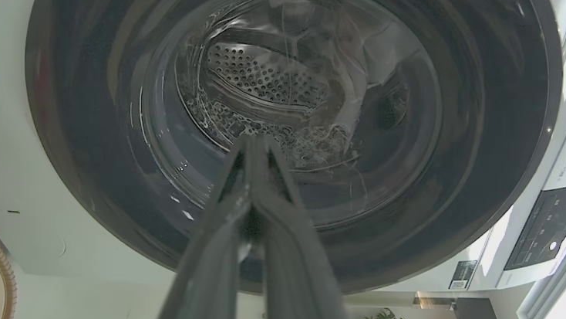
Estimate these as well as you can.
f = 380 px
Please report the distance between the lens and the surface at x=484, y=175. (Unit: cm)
About 37.8 cm.
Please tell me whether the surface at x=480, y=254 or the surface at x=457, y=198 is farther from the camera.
The surface at x=480, y=254.
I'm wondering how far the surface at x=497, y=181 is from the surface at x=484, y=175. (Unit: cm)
About 1.2 cm.
